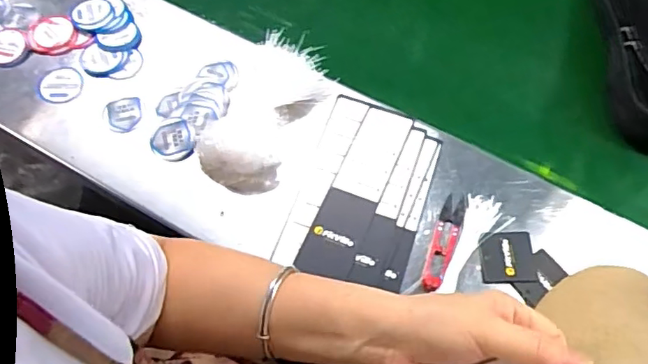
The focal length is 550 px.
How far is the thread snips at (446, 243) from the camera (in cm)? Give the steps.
Opposite edges: (453, 195), (424, 291)
True span ≈ 9.8 cm
Apparent span = √((453 − 424)² + (291 − 195)²) = 100 px
Distance from the camera = focal length × true span ÷ apparent span = 550 × 9.8 ÷ 100 = 53.9 cm
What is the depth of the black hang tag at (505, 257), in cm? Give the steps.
Opposite edges: (479, 259), (534, 259)
True span ≈ 5.2 cm
Apparent span = 534 − 479 = 55 px
Distance from the camera = focal length × true span ÷ apparent span = 550 × 5.2 ÷ 55 = 52.0 cm
